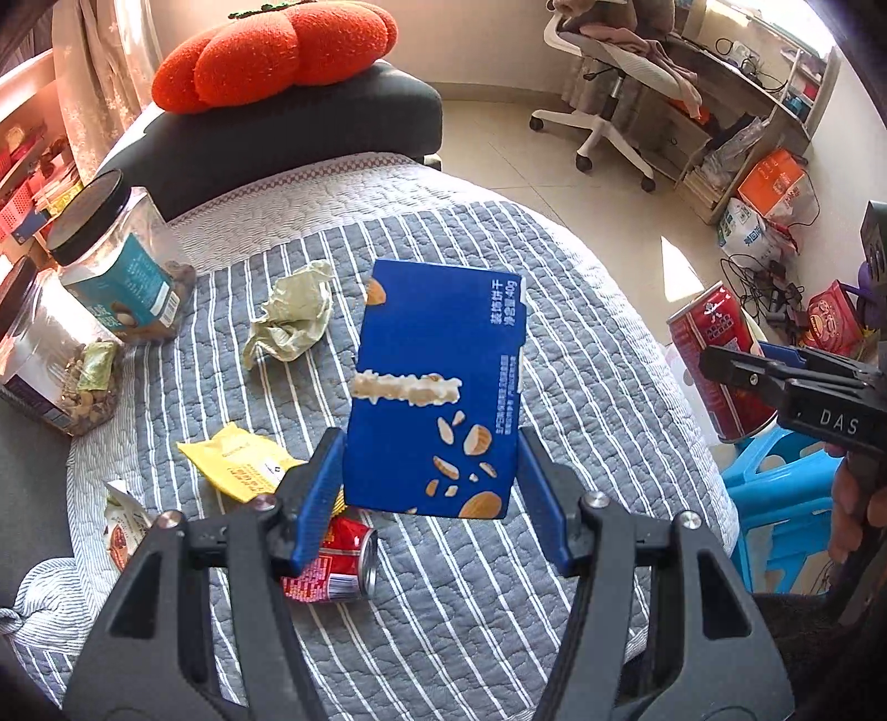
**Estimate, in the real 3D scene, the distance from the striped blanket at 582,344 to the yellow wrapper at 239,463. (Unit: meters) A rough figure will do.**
0.31 meters

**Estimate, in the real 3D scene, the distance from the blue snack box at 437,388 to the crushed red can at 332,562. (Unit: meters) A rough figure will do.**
0.14 meters

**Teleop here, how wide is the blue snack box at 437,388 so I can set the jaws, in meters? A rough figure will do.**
0.06 meters

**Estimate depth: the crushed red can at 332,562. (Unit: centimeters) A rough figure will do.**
17 centimeters

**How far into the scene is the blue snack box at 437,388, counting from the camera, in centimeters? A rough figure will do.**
11 centimeters

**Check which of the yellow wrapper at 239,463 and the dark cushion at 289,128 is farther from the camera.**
the dark cushion

